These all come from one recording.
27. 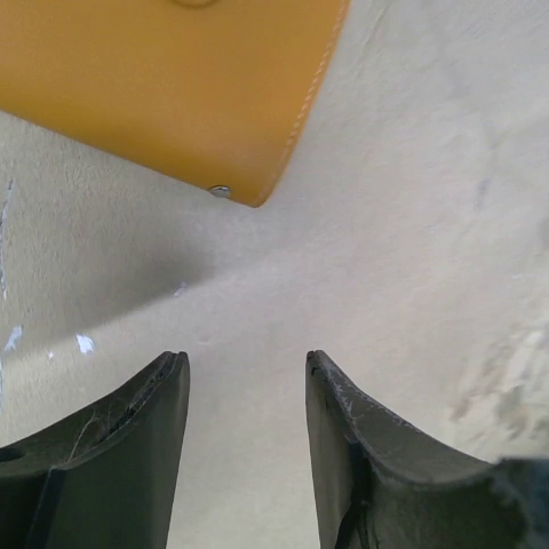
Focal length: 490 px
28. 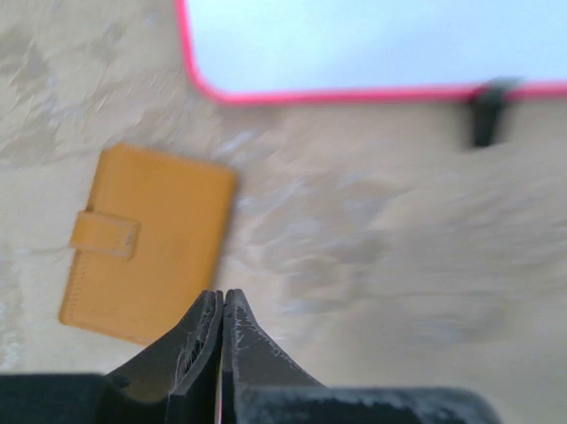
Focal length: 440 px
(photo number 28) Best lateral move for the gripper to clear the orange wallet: right.
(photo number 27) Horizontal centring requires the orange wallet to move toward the right.
